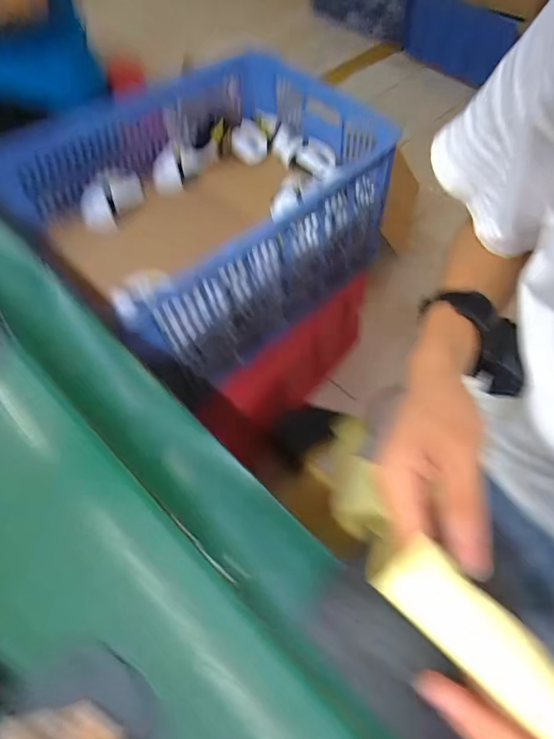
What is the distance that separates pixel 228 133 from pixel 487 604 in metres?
0.899

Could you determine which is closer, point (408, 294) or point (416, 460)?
point (416, 460)

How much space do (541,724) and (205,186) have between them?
869mm

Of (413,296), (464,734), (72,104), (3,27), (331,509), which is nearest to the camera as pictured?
(464,734)

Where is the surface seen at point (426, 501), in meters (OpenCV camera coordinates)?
(0.082, 0.070, 0.218)

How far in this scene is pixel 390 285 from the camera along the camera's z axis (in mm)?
1056

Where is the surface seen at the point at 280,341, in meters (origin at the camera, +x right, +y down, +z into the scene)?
(0.020, -0.067, 0.920)

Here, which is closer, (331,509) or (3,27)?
(3,27)

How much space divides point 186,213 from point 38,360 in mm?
580

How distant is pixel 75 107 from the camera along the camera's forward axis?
774 mm

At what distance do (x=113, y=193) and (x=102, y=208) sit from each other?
0.036 meters

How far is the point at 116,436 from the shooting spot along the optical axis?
1.009ft

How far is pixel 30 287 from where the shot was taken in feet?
1.216

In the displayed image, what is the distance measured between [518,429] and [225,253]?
1.451 ft

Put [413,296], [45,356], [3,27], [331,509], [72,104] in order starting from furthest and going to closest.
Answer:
[413,296] → [331,509] → [72,104] → [3,27] → [45,356]

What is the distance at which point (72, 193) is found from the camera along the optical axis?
790 millimetres

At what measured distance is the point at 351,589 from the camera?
0.246 m

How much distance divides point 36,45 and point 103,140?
0.150m

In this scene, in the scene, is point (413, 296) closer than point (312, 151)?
No

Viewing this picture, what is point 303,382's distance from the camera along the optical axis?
1.040 meters

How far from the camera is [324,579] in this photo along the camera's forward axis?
249 millimetres

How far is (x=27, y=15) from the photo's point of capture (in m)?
0.634

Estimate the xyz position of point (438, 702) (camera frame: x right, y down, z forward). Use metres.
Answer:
(0.083, 0.164, 0.207)
